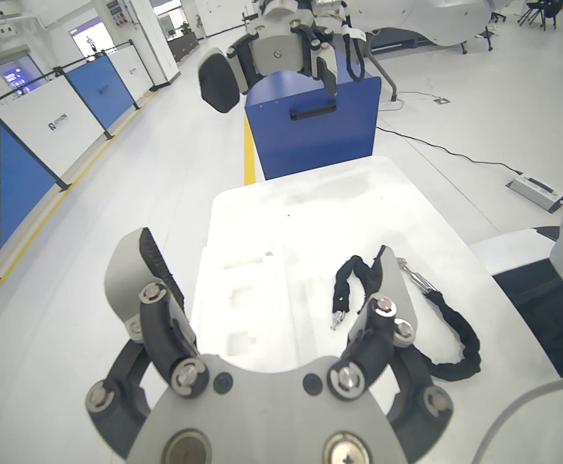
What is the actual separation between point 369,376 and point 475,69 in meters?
3.956

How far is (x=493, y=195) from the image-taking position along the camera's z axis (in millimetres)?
1185

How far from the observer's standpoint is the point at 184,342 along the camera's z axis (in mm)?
70

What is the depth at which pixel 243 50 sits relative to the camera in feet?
0.717

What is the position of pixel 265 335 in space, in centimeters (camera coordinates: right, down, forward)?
(-0.6, 17.7, 37.3)

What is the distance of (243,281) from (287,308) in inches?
4.79

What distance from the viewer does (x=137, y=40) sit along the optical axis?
162.14 inches

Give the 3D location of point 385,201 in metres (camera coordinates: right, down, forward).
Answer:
(0.310, -0.091, 0.552)

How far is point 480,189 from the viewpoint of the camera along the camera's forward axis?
123.1 centimetres

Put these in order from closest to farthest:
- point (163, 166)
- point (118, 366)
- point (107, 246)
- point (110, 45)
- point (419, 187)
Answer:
1. point (118, 366)
2. point (419, 187)
3. point (107, 246)
4. point (163, 166)
5. point (110, 45)

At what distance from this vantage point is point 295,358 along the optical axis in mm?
331

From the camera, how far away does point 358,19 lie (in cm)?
24.6

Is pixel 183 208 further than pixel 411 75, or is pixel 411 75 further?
pixel 411 75

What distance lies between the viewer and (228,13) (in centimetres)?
500.6

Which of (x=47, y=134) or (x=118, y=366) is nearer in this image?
(x=118, y=366)

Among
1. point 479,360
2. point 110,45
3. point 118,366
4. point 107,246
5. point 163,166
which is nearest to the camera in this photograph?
point 118,366

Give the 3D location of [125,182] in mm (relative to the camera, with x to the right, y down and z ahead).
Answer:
(-1609, -595, 2303)

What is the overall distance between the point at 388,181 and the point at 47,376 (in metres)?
1.905

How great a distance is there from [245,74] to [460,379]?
511 millimetres

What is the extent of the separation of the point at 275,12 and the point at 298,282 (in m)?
0.430

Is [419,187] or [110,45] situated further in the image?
[110,45]

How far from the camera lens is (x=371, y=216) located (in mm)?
531

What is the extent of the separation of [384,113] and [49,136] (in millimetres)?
4029
